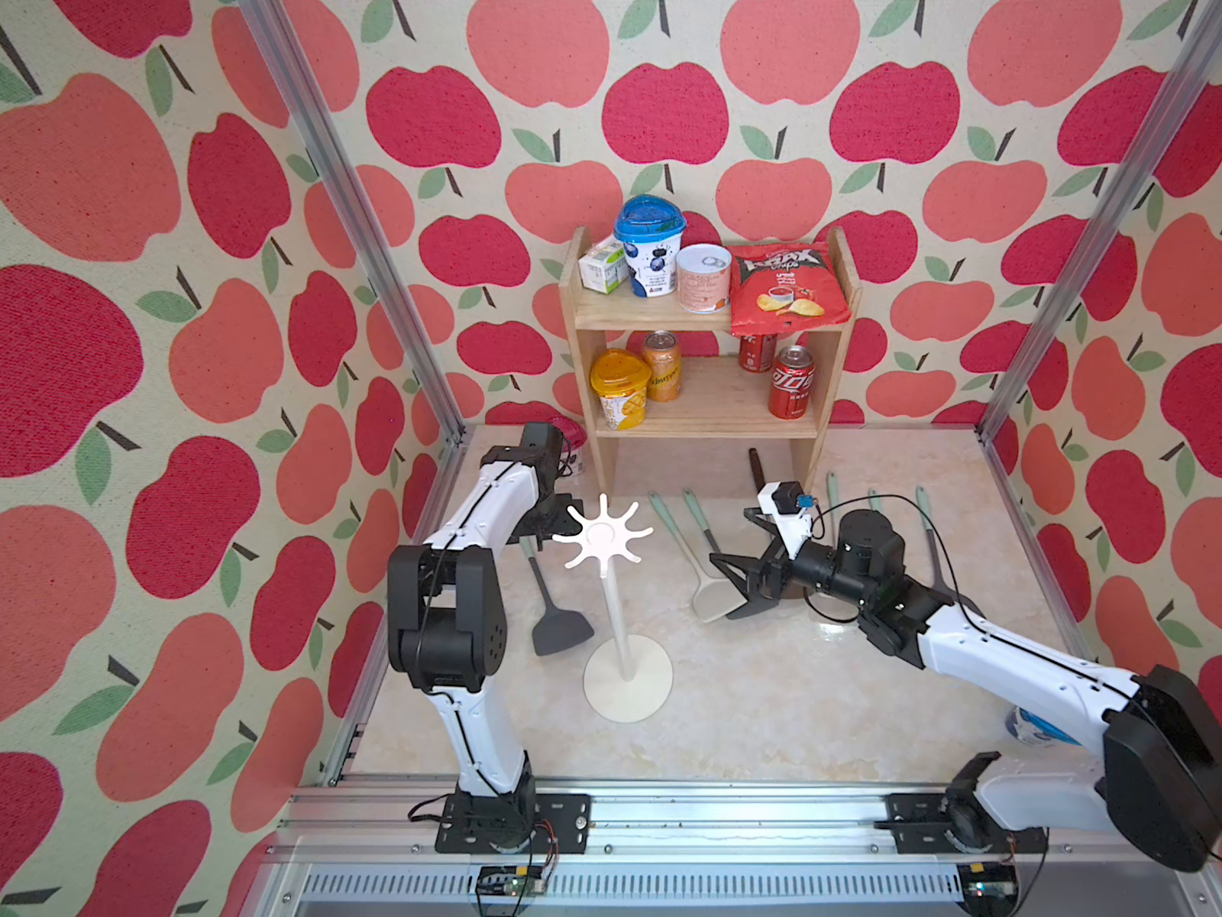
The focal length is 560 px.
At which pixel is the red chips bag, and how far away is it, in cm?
(774, 290), 76.0 cm
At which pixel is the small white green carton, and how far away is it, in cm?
(604, 268), 78.4 cm
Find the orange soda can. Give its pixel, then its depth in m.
(661, 348), 0.903 m
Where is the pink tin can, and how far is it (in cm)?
(702, 270), 74.5 cm
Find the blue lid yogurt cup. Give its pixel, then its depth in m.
(651, 228), 0.751 m
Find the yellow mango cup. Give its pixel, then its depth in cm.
(620, 377), 86.6 cm
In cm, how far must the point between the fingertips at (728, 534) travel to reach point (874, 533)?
21.4
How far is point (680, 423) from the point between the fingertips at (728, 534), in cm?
26.1
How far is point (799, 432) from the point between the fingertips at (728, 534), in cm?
26.5
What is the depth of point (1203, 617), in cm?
73.9
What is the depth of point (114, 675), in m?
0.533
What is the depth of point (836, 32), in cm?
75.3
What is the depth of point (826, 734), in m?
0.832
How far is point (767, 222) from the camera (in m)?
0.941
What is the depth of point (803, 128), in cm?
83.9
